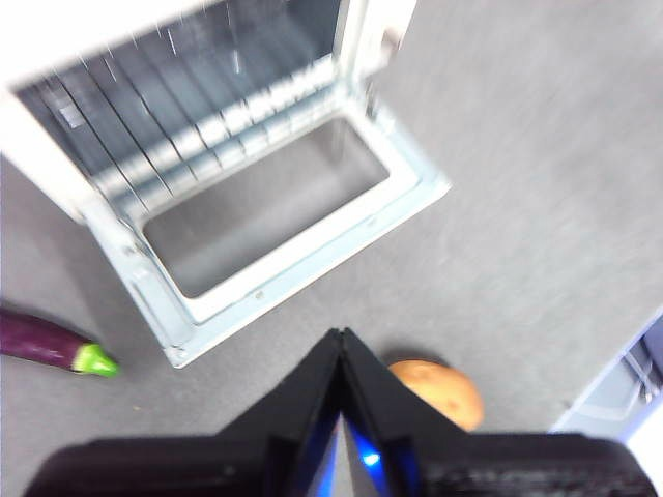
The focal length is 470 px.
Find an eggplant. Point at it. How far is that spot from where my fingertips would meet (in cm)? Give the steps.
Where the fingertips would meet: pixel (343, 362), depth ≈ 12.3 cm
Eggplant: pixel (28, 337), depth ≈ 37.4 cm
Forward = object depth − fingertip depth = 37.4 − 12.3 = 25.1 cm
Right of the fingertips ≈ -24.7 cm
Down from the fingertips ≈ 4.0 cm
Straight-line distance = √(forward² + right² + down²) = √(25.1² + (-24.7)² + 4.0²) = 35.4 cm
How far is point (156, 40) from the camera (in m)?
0.46
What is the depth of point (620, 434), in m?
0.45
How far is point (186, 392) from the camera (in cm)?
40.8
